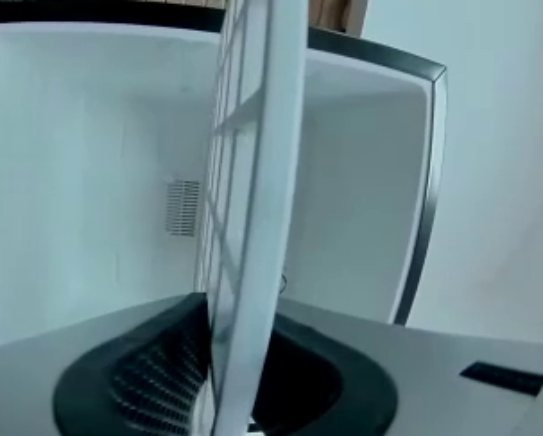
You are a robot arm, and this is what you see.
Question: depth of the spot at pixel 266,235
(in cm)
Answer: Roughly 6.8cm

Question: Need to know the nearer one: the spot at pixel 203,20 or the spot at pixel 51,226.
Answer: The spot at pixel 203,20

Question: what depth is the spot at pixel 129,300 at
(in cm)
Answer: Roughly 40.3cm

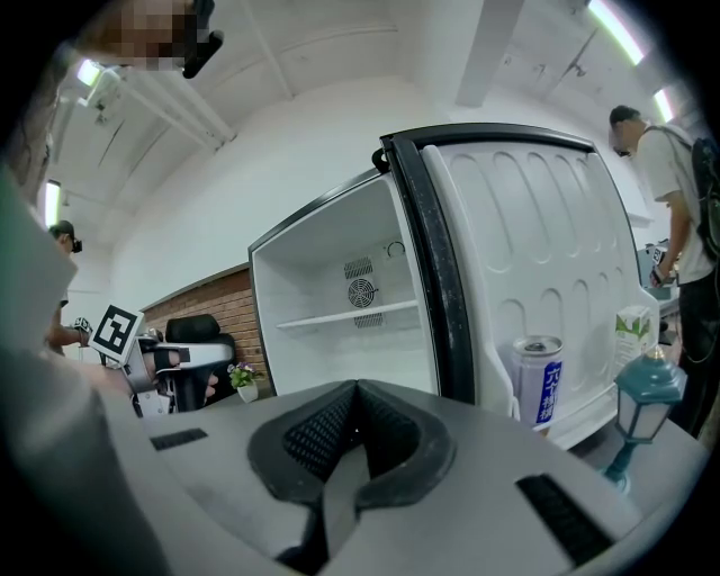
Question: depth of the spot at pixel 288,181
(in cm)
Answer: Roughly 89.1cm

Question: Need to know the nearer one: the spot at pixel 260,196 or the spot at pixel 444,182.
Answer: The spot at pixel 444,182

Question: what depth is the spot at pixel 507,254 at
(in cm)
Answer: Roughly 13.7cm

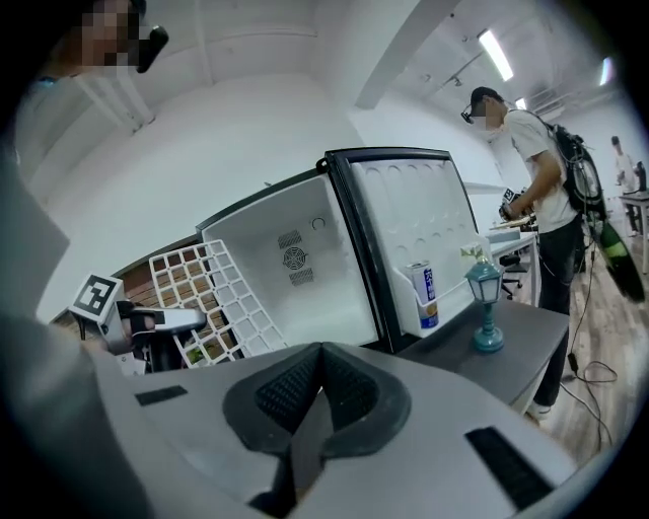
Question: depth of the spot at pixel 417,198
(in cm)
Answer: Roughly 29.6cm

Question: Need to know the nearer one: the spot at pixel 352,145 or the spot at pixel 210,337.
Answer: The spot at pixel 210,337

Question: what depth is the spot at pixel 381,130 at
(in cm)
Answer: Roughly 93.0cm

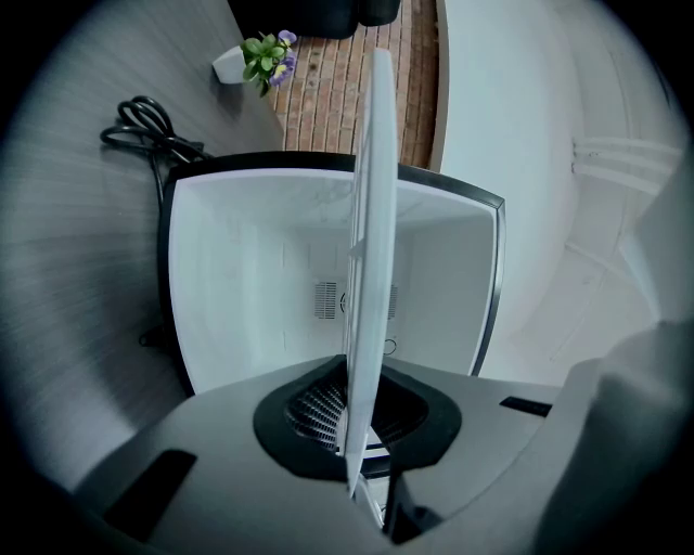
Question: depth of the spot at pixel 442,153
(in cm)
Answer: Roughly 51.5cm

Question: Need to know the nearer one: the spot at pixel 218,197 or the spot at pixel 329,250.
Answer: The spot at pixel 218,197

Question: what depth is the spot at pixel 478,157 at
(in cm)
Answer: Roughly 51.2cm

